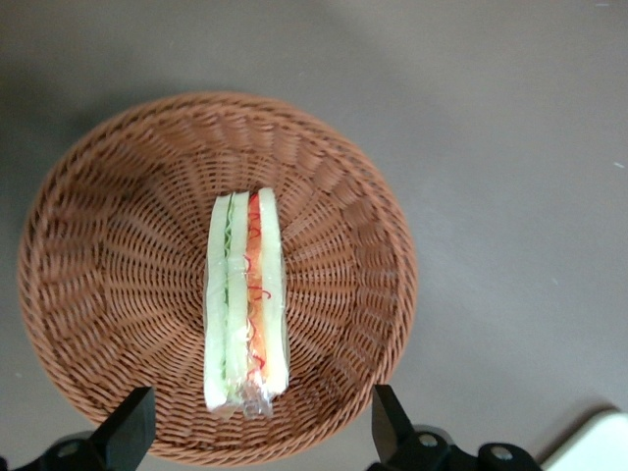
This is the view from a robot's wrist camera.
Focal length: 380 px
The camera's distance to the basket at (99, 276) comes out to 31 centimeters.
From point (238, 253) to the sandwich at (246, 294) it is 3 centimeters.
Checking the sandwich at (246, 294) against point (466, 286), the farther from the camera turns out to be point (466, 286).
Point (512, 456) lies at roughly 9 centimeters from the camera.
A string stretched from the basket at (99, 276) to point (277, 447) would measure 20 centimeters.
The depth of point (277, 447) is 31 centimeters.
